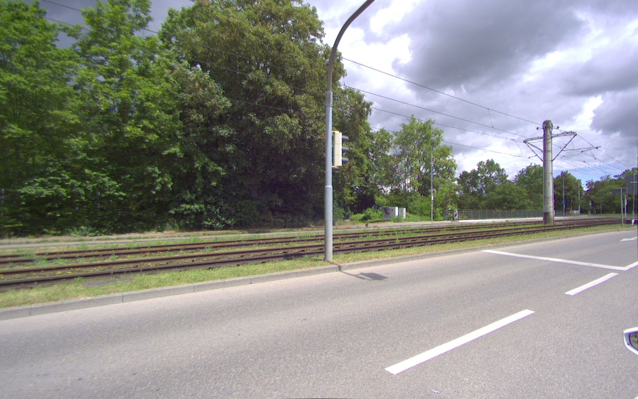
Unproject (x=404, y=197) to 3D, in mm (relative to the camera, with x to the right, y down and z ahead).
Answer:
(10205, -536, 39998)

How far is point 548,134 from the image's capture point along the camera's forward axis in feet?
90.8

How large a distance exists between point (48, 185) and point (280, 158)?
1194 centimetres

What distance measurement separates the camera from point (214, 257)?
817 cm

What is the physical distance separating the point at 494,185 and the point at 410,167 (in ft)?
97.6

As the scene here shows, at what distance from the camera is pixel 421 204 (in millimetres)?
37027

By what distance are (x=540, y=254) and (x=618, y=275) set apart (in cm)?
248

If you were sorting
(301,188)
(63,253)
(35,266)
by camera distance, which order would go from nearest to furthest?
(35,266) → (63,253) → (301,188)

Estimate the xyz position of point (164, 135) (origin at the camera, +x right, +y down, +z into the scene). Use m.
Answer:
(-9.77, -3.99, 20.41)

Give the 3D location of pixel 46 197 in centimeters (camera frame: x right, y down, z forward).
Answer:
(-1571, -26, 1867)

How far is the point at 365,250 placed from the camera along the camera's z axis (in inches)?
361

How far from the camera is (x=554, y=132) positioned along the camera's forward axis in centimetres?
2737

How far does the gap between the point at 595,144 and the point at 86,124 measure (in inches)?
1379

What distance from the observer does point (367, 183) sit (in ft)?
145

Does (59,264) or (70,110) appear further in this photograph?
(70,110)

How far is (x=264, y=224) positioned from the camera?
23.0 meters

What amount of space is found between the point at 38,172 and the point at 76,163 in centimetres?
433

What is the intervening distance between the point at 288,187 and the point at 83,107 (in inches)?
536

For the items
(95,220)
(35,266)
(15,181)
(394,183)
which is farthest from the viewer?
(394,183)

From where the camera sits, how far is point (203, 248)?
10.6 metres

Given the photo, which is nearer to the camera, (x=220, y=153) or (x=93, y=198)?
(x=93, y=198)

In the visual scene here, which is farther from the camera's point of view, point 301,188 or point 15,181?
point 301,188

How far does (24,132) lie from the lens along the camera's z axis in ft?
47.6
